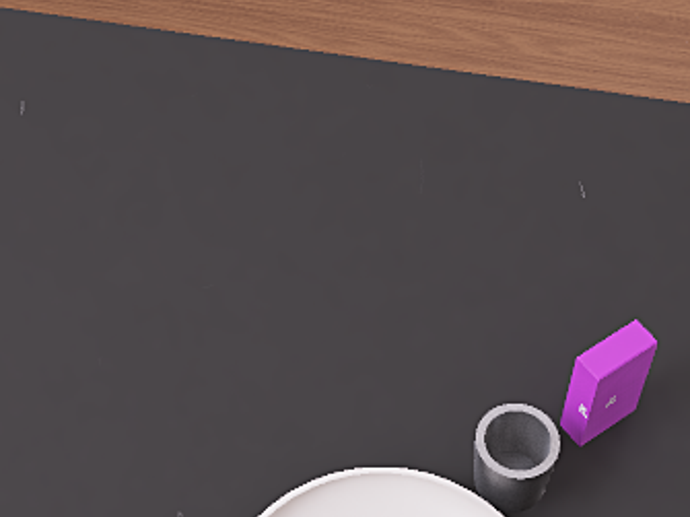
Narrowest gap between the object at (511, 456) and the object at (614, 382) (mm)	22
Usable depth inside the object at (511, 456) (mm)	40
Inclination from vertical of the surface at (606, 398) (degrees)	0
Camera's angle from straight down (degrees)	36
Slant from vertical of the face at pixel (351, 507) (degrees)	65
